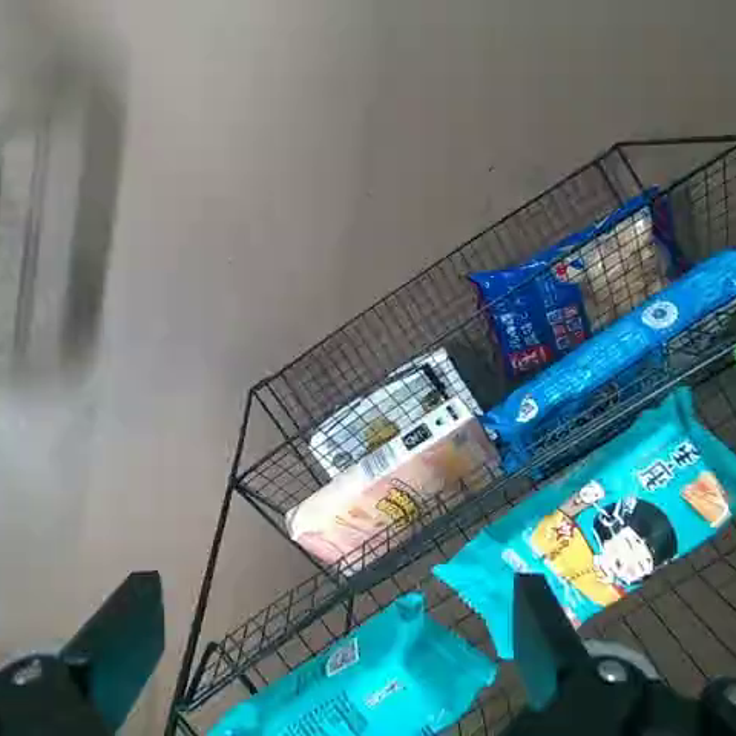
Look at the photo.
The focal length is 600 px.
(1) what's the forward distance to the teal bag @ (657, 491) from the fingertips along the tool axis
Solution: 67mm
